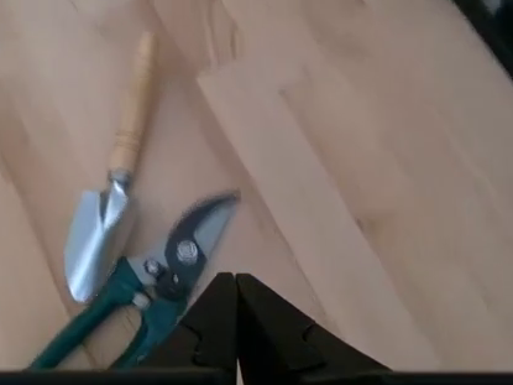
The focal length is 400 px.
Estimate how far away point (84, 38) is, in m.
0.284
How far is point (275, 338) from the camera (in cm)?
6.9
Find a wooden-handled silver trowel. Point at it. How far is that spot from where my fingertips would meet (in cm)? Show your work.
Where the fingertips would meet: pixel (237, 295), depth: about 11.0 cm
Wooden-handled silver trowel: pixel (101, 223), depth: about 24.6 cm
Forward = object depth - fingertip depth = 24.6 - 11.0 = 13.6 cm
Right of the fingertips: about -7.0 cm
Down from the fingertips: about -2.0 cm
Distance = sqrt(forward^2 + right^2 + down^2) = sqrt(13.6^2 + (-7.0)^2 + (-2.0)^2) = 15.4 cm
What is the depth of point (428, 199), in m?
0.259
